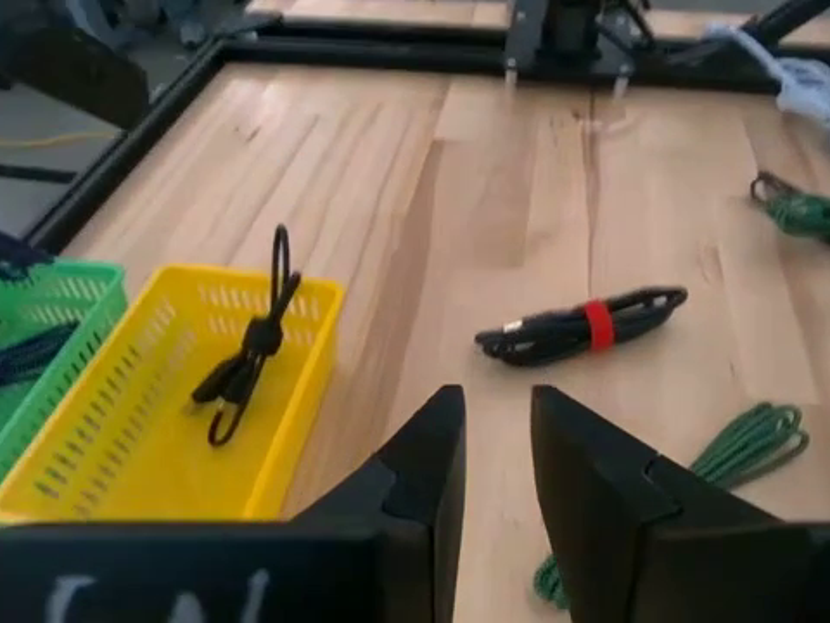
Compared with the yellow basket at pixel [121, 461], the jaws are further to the right in the image.
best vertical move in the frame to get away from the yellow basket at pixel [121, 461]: up
